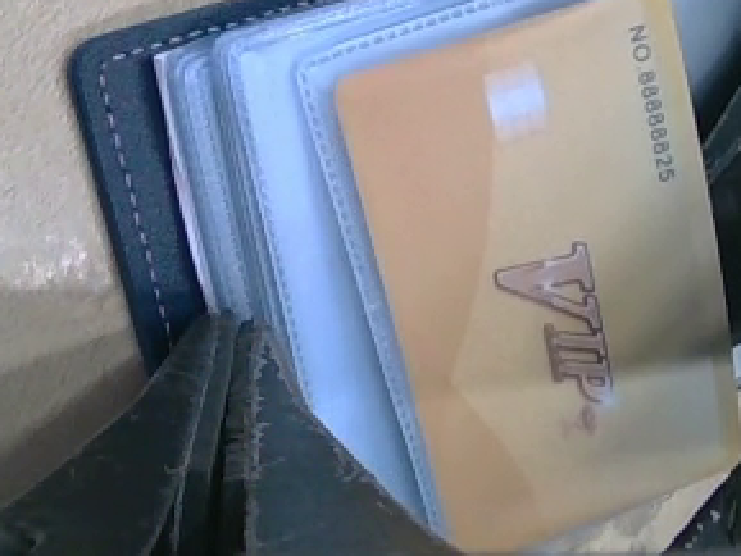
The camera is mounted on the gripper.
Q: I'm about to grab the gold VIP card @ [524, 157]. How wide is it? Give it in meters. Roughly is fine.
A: 0.05 m
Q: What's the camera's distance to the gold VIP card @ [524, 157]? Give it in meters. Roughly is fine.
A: 0.15 m
